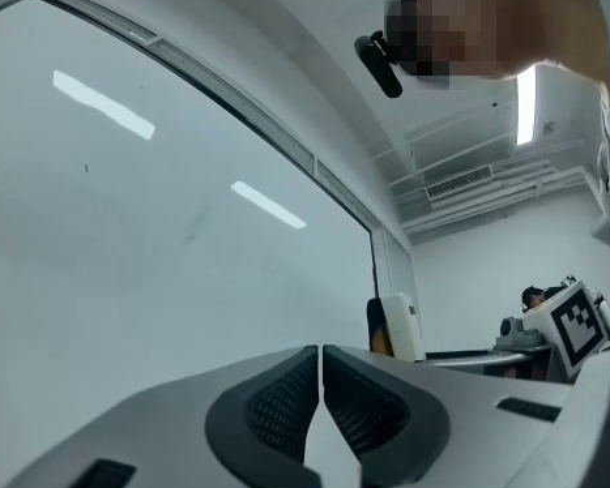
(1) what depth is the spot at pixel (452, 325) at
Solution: 2.04m.
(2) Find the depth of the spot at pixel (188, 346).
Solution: 0.20m.
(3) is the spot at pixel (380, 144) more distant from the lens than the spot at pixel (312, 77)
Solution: Yep.
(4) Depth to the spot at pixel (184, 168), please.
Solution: 0.26m.
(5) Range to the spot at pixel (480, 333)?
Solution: 1.80m.
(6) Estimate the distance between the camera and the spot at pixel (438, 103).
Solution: 1.66m.
